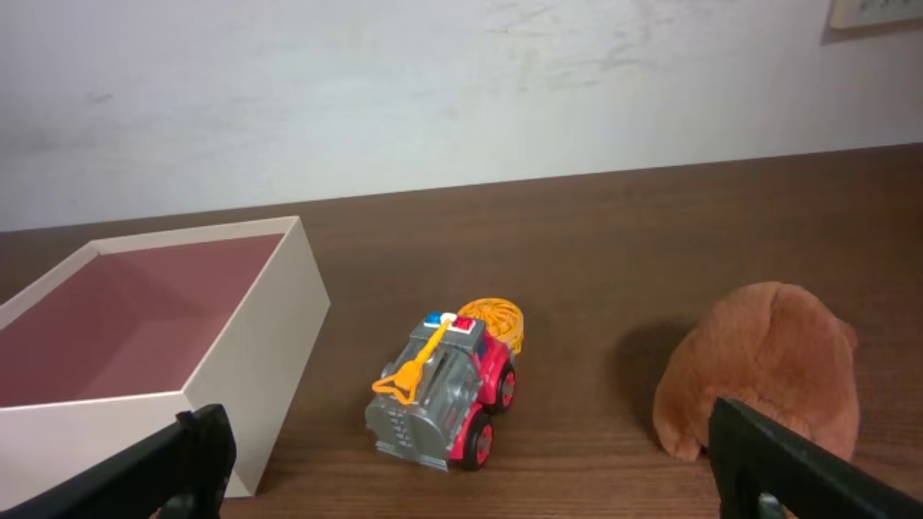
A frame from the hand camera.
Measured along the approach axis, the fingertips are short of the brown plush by 11.0 centimeters.
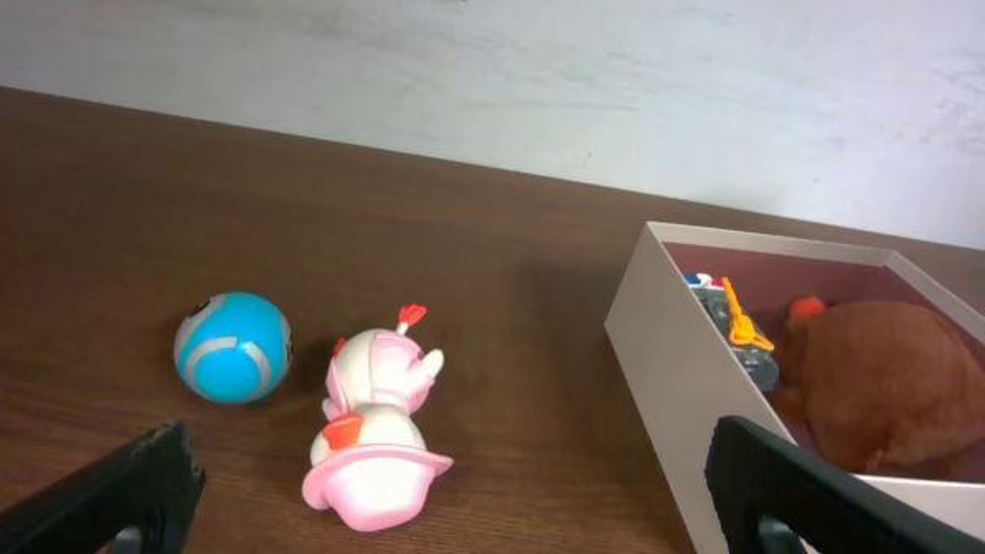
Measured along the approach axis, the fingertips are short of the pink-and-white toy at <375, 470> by 9.3 centimeters.
